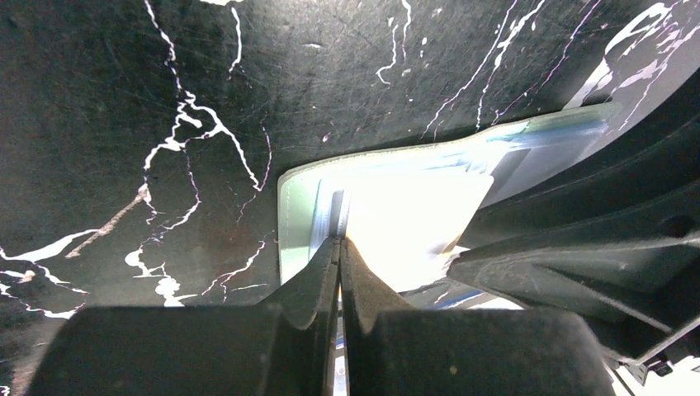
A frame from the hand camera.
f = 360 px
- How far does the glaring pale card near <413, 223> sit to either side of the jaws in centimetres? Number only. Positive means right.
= 3.3
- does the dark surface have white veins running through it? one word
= Yes
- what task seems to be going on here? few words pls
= handling a flat, shiny pale item
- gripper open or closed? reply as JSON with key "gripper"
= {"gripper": "closed"}
